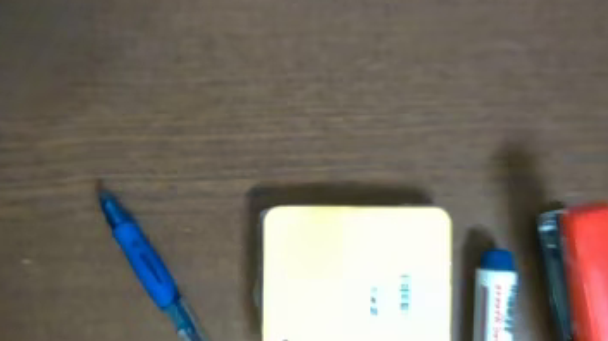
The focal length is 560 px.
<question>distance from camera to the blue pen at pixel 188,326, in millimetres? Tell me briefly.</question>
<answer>244 mm.</answer>
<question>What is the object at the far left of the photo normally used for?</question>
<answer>It is normally used for writing.</answer>
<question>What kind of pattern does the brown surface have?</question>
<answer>Wood grain</answer>
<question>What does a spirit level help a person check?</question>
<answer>It helps check whether a surface is perfectly horizontal or vertical.</answer>
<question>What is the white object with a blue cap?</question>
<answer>It looks like a marker.</answer>
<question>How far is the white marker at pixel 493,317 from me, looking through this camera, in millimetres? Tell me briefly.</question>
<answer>I'd estimate 239 mm.</answer>
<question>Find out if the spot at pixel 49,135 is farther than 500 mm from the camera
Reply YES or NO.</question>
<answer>NO</answer>
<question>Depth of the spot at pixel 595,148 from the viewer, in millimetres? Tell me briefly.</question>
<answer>Its depth is about 262 mm.</answer>
